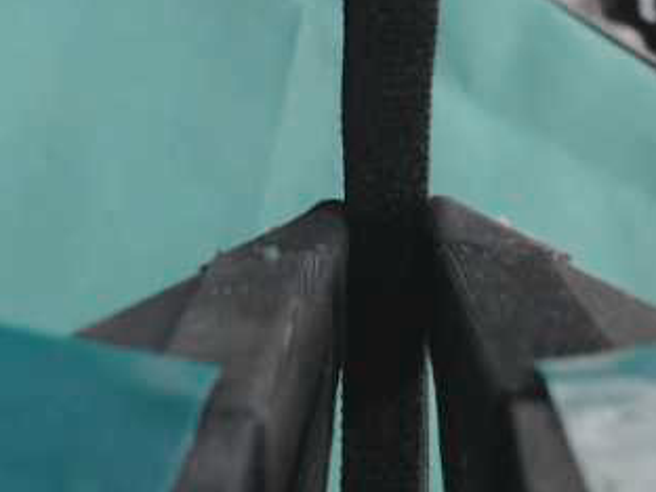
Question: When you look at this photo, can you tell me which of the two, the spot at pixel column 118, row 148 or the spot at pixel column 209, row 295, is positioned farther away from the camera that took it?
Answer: spot at pixel column 118, row 148

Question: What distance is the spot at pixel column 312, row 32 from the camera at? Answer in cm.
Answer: 60.6

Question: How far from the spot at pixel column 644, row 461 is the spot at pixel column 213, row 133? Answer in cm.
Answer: 46.3

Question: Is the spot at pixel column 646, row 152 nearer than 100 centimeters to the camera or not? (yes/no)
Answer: yes

